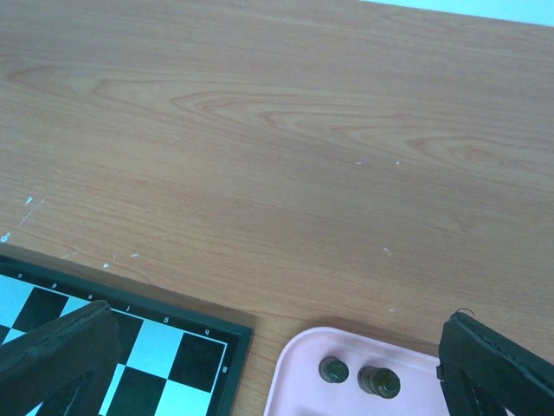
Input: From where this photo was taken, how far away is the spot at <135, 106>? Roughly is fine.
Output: 35cm
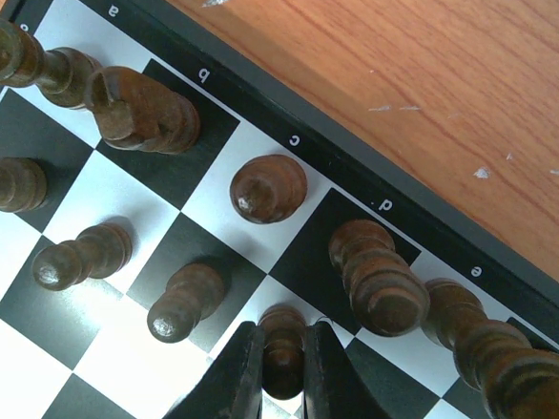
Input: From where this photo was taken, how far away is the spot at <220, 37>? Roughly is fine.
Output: 12cm
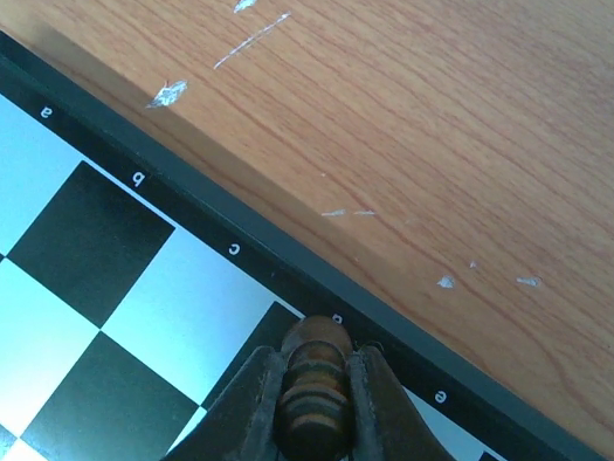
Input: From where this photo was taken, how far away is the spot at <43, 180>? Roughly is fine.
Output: 12cm
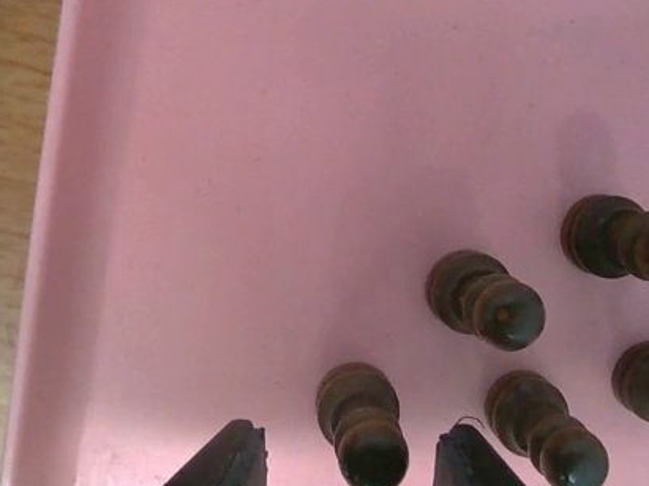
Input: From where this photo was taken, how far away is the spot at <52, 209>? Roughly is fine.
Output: 10cm
